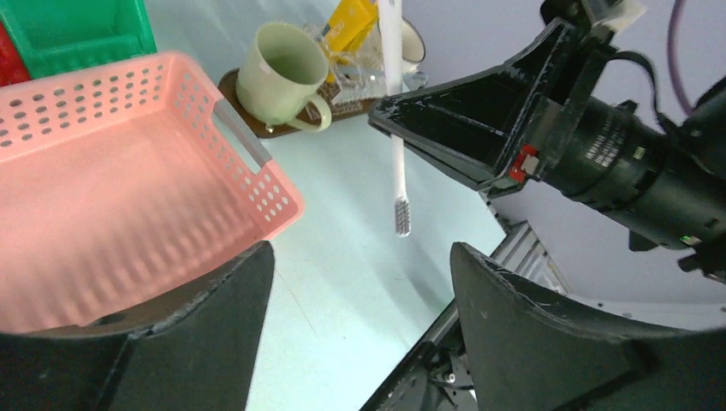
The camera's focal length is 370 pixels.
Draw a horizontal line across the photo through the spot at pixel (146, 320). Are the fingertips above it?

yep

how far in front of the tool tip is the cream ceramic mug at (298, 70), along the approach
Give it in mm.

344 mm

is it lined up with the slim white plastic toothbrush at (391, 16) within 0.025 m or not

nope

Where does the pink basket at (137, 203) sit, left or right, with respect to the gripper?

left

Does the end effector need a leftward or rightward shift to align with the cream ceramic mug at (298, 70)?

left

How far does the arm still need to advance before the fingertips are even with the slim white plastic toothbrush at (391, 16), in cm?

14 cm

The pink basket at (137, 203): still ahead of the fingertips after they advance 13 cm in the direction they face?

yep

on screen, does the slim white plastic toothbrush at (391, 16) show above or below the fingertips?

above

